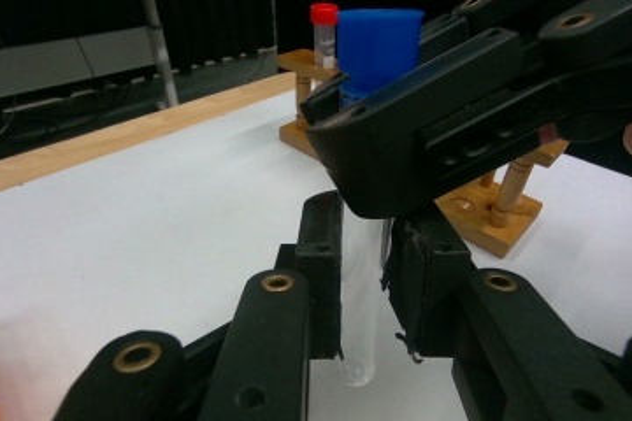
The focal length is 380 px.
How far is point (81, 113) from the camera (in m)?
1.74
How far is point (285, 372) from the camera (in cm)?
5.2
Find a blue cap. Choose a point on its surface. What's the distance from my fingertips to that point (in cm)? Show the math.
Where the fingertips would meet: pixel (362, 236), depth: about 11.4 cm
Blue cap: pixel (378, 30), depth: about 6.3 cm
Ahead = object depth - fingertip depth = 6.3 - 11.4 = -5.1 cm
Right of the fingertips: about -0.2 cm
Down from the fingertips: about -3.7 cm
Total distance = sqrt(ahead^2 + right^2 + down^2) = sqrt((-5.1)^2 + (-0.2)^2 + (-3.7)^2) = 6.3 cm
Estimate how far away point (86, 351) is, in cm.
20.6
